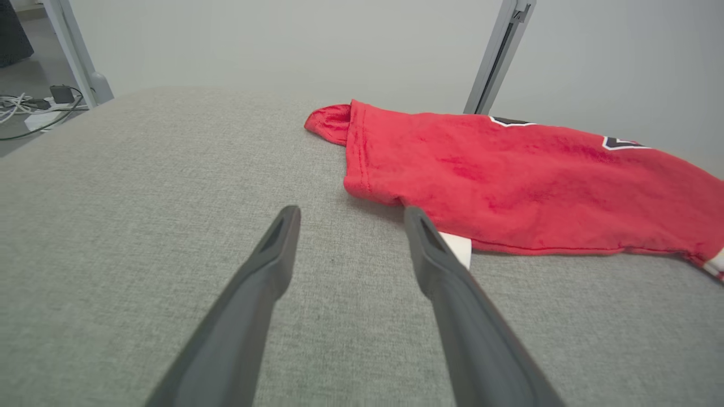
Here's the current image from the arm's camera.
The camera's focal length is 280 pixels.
sensor-to-point at (305, 281) distance:
15.9 centimetres
the point at (236, 314) camera range:
6.4 centimetres
distance camera to the point at (255, 217):
19.2 centimetres
nearest to cam (the point at (556, 262)|the point at (573, 354)):
The point at (573, 354)
excess range of the point at (498, 95) relative to the point at (420, 360):
54.8 centimetres
distance from the point at (255, 217) to the point at (556, 262):
21.0 centimetres
